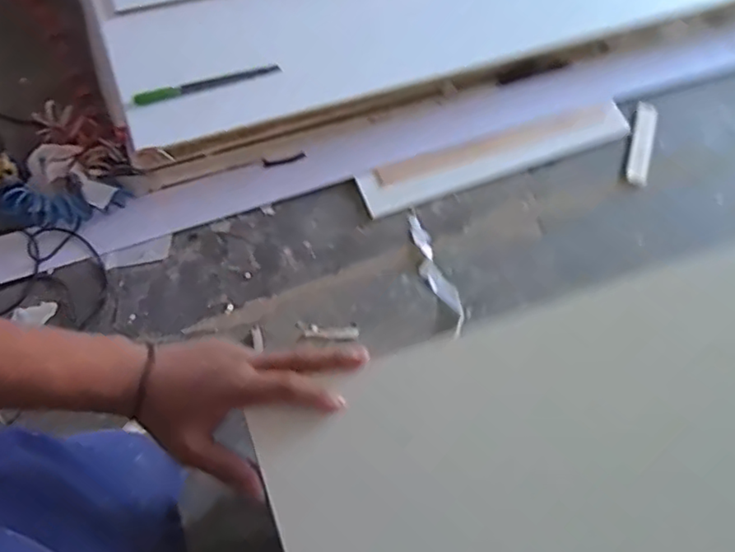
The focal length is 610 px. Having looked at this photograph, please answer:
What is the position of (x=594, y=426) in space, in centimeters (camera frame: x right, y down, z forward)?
(23.7, 15.8, 67.5)

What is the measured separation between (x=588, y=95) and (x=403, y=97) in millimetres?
506

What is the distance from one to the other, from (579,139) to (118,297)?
1276 millimetres

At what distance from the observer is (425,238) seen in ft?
5.241

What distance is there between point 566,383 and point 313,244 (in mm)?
926

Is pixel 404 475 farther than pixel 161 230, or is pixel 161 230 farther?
pixel 161 230

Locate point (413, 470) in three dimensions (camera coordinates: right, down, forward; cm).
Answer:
(5.3, 23.2, 74.6)

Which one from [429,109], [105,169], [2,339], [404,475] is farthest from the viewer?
[429,109]

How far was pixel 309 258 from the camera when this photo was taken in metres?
1.526

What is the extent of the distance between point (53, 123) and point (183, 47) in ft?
1.443

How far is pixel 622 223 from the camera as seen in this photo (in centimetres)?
192.2

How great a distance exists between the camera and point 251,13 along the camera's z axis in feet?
5.554

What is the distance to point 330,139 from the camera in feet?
5.283

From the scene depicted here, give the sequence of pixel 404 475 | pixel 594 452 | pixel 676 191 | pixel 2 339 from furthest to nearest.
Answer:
pixel 676 191, pixel 404 475, pixel 594 452, pixel 2 339

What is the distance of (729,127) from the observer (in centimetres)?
189.4

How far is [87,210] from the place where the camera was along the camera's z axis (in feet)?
4.869

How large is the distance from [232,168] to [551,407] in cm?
109.4

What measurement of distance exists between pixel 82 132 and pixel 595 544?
4.758 feet

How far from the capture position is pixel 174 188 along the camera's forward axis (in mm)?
1526

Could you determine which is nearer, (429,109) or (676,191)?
(429,109)

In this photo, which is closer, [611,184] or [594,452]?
[594,452]

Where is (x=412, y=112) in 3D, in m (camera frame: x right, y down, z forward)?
(0.119, -0.444, 1.661)

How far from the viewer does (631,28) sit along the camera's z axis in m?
1.818
